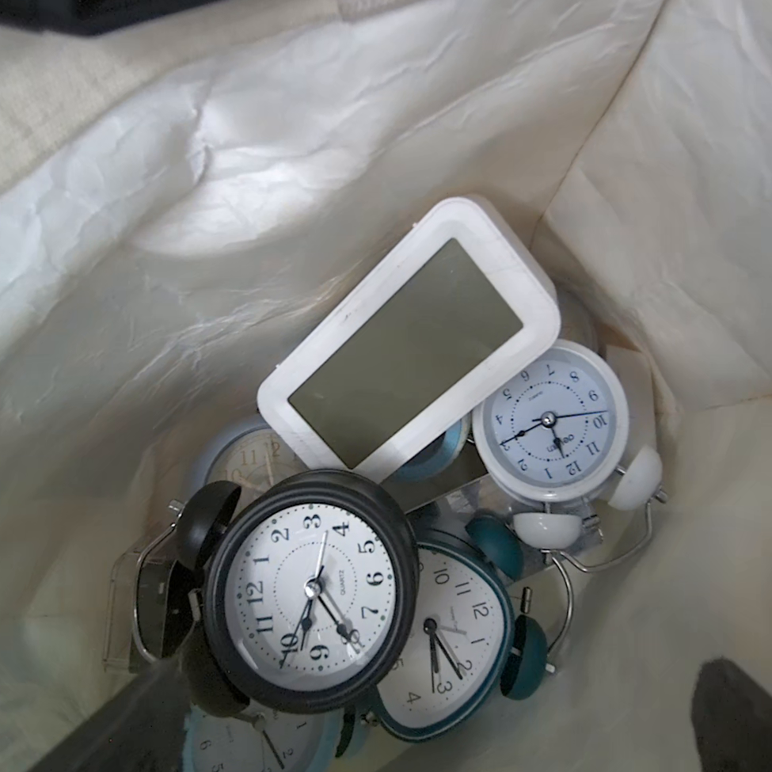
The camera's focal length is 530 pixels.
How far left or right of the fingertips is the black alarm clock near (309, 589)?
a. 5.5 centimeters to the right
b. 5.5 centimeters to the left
b.
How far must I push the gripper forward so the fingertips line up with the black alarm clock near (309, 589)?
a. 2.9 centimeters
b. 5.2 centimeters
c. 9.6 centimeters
c.
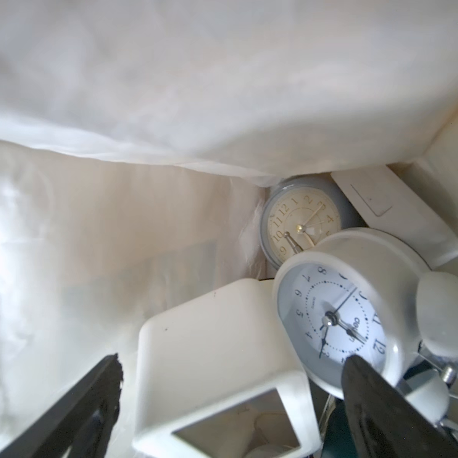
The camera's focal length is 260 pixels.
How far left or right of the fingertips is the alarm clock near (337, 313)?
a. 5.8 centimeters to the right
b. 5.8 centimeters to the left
a.
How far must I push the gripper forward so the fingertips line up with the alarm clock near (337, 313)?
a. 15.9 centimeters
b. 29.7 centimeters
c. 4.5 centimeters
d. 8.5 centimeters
c.
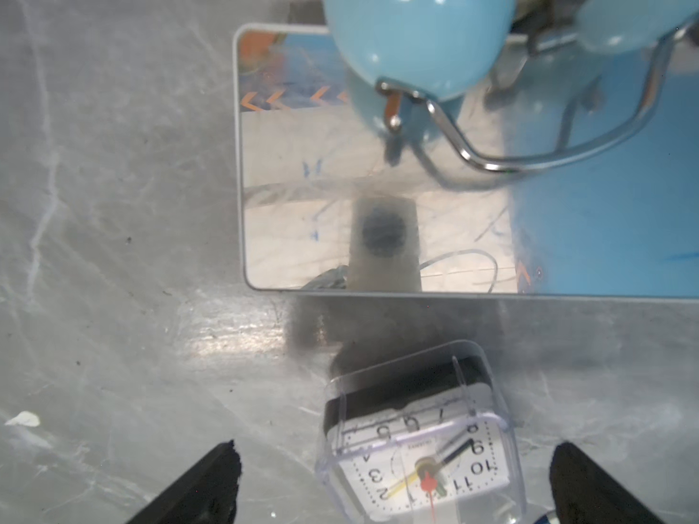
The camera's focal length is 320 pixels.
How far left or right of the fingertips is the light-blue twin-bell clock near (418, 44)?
0.3 centimeters to the right
